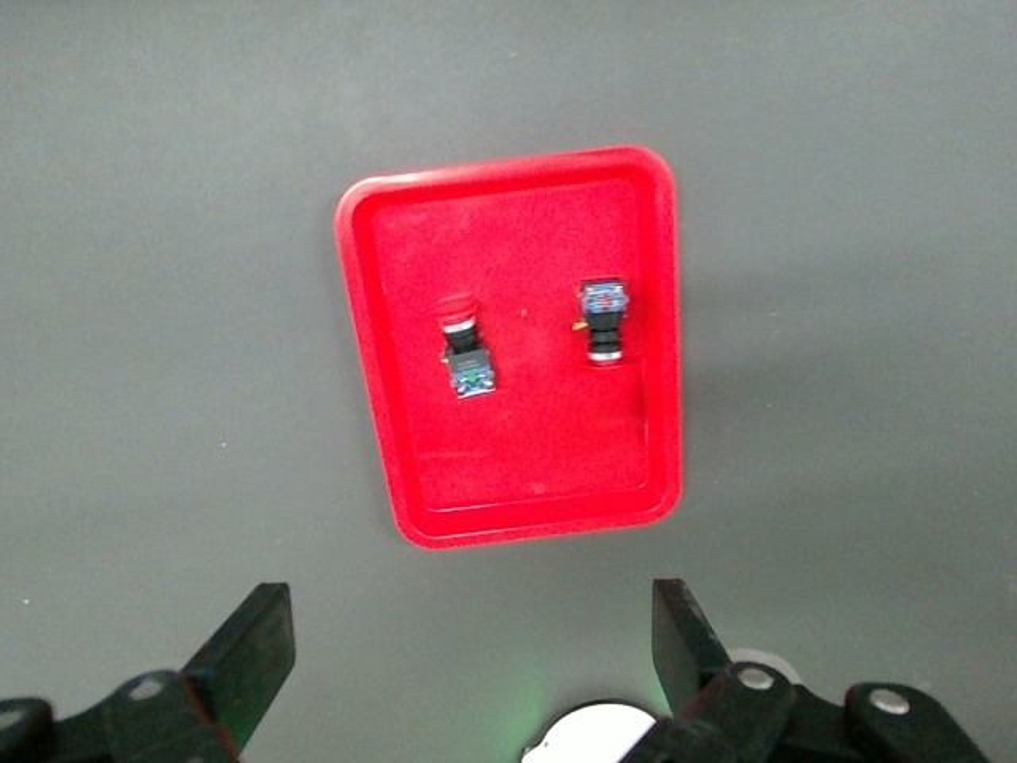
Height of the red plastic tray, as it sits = 1 in
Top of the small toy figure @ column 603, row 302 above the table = 1 in
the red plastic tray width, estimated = 10 in
